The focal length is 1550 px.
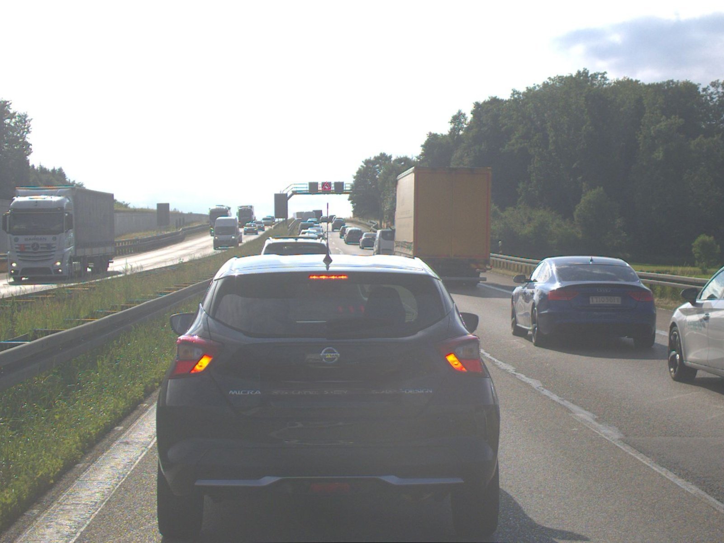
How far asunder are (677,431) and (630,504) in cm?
376

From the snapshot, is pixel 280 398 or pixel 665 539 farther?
pixel 665 539

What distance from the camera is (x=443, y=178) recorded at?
167 feet

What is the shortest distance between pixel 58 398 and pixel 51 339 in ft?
7.31

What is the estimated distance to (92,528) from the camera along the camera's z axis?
840 cm

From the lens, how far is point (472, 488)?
745 centimetres

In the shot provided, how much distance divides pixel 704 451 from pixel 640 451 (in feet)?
1.58

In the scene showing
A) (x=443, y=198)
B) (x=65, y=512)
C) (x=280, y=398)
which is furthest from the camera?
(x=443, y=198)

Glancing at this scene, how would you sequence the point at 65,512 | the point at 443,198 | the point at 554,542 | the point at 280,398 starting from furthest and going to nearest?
the point at 443,198 > the point at 65,512 > the point at 554,542 > the point at 280,398

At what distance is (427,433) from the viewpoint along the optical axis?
7.45 m

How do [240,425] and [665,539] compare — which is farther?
[665,539]

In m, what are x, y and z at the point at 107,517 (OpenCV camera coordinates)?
(-1.42, 1.36, 8.65)

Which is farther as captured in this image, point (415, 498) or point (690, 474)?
point (690, 474)

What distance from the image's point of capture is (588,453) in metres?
11.4

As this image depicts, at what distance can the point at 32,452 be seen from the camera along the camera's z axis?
973 cm

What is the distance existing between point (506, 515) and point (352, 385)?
1793 mm

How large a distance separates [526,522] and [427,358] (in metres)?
1.44

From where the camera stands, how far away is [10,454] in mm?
9464

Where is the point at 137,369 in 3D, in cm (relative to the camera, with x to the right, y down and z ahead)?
(-220, 95, 1516)

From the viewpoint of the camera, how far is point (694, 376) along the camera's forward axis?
17.4 metres

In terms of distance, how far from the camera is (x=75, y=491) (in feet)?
31.5

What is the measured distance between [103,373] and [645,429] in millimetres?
5026

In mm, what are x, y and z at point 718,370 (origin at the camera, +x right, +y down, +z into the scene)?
(3774, 1040, 16377)
